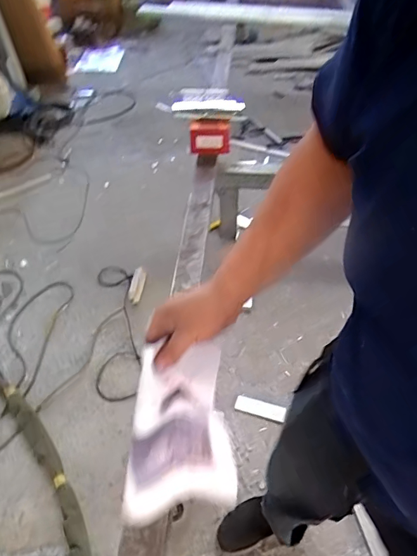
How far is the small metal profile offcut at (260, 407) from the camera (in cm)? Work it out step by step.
Endpoints: (235, 402), (284, 416)
Actual span ≈ 16.8 cm
Span in pixels = √((284 − 235)² + (416 − 402)²) = 51 px
Focal length ≈ 450 px
Distance = focal length × actual span ÷ span in pixels = 450 × 16.8 ÷ 51 = 148.2 cm
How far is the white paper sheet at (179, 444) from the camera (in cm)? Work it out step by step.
Endpoints: (161, 340), (165, 514)
Actual span ≈ 22.4 cm
Span in pixels = √((165 − 161)² + (514 − 340)²) = 174 px
Distance = focal length × actual span ÷ span in pixels = 450 × 22.4 ÷ 174 = 57.9 cm
